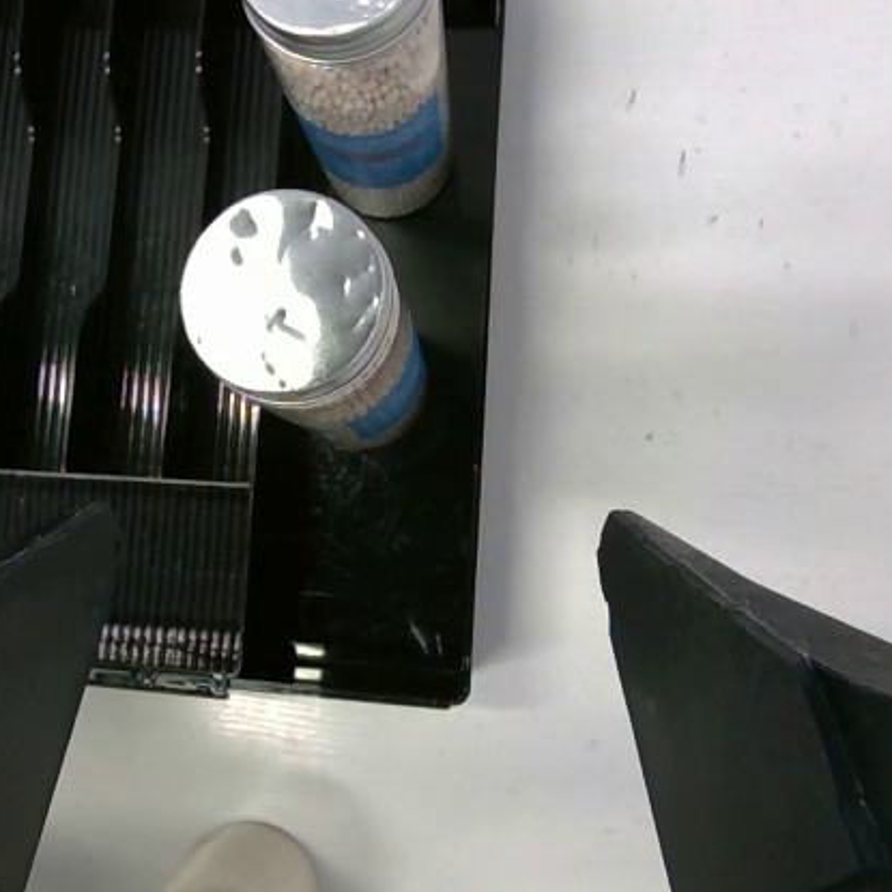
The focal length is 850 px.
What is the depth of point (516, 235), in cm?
37.4
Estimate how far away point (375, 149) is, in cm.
30.3
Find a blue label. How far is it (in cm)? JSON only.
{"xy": [398, 155], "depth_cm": 31.4}
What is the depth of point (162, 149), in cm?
38.6
